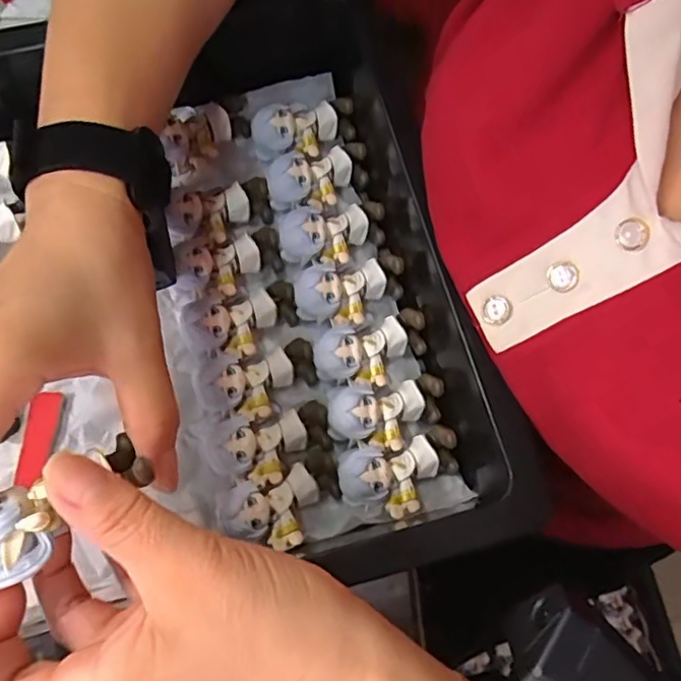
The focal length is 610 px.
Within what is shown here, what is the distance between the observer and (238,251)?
33.5cm

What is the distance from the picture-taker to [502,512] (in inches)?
10.15

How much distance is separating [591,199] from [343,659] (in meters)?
0.189

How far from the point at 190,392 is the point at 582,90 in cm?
23.8

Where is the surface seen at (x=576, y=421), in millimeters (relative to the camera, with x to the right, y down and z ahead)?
(95, 33, 246)

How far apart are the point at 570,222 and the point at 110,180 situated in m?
0.187

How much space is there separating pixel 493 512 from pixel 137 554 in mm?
148

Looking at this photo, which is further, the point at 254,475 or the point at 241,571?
the point at 254,475

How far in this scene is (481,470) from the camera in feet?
1.057

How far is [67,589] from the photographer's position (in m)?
0.226

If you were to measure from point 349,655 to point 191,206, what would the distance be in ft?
0.808

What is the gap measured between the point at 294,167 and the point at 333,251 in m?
0.052

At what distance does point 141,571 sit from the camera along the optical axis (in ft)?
0.593

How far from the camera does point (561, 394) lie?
0.822 ft

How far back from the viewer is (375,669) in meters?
0.179

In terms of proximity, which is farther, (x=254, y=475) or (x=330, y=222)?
(x=330, y=222)

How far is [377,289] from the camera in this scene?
340 millimetres

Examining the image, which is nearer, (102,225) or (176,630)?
(176,630)

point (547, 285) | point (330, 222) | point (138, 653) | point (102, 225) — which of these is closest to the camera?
point (138, 653)

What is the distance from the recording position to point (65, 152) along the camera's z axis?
23.9cm

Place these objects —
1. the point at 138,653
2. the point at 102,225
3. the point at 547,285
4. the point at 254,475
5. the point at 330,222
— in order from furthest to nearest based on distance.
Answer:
the point at 330,222, the point at 254,475, the point at 547,285, the point at 102,225, the point at 138,653

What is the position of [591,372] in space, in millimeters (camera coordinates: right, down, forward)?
(100, 13, 242)

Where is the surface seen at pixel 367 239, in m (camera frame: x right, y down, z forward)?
(0.016, -0.060, 0.359)
